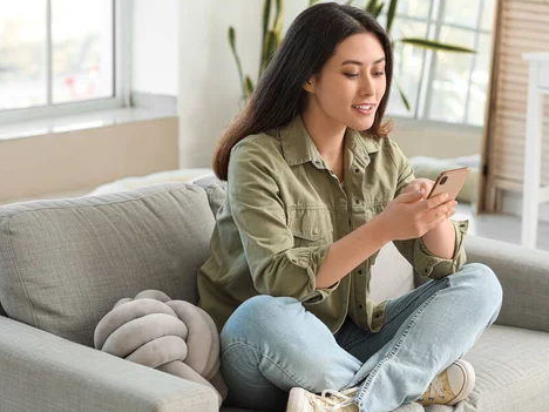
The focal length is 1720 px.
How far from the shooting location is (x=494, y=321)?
12.2 feet

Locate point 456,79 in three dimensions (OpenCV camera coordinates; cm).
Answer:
(89, -62, 837)

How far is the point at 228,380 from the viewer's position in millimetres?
3143

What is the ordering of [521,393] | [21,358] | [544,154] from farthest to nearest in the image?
[544,154] > [521,393] > [21,358]

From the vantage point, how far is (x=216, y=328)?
3.22m

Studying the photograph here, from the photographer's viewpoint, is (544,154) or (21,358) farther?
(544,154)

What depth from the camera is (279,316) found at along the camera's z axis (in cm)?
306

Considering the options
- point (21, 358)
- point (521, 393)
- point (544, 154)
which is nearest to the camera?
point (21, 358)

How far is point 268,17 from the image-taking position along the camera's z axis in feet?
27.3

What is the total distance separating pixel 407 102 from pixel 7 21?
1956 mm

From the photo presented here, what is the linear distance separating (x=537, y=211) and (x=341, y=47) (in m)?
4.25

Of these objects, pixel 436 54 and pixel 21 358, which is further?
pixel 436 54

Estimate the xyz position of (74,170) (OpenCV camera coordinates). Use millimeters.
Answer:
(-921, -162, 7916)

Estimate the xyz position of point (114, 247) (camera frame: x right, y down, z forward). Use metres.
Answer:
(-0.31, 0.08, 3.36)

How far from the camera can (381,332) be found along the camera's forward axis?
349 cm

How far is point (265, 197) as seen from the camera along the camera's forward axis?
325 cm

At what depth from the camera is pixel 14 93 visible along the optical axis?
316 inches

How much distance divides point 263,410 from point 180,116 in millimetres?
5308

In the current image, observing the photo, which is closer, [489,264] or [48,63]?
[489,264]

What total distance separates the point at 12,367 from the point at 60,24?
541 cm

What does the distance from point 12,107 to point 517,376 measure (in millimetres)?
4967

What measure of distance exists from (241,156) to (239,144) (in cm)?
5

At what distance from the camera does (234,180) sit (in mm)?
3302
